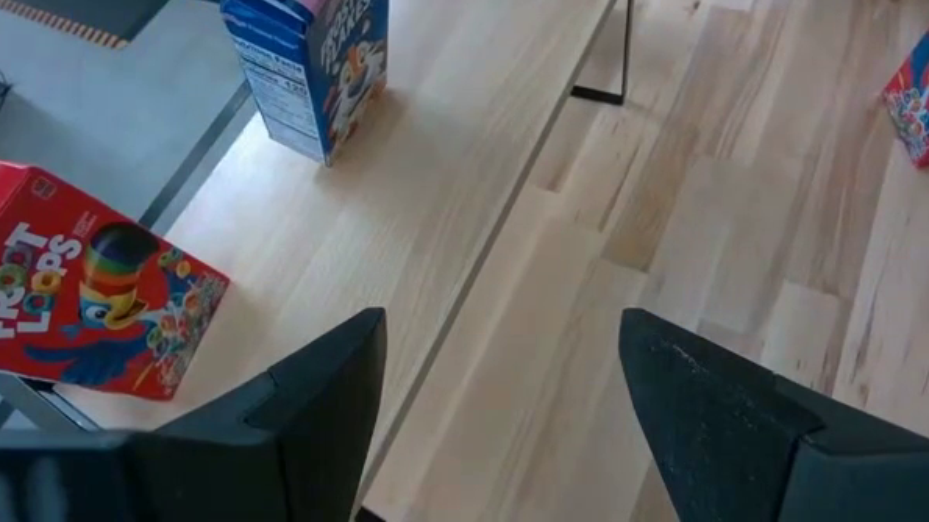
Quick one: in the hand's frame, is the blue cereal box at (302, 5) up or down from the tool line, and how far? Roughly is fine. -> up by 3 in
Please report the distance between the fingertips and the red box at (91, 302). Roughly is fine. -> approx. 8 in
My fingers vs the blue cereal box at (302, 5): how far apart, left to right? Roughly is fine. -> left by 3 in
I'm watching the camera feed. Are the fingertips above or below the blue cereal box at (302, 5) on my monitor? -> below
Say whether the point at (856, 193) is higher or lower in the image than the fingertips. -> higher
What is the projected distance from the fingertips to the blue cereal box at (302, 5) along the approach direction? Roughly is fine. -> approx. 5 in
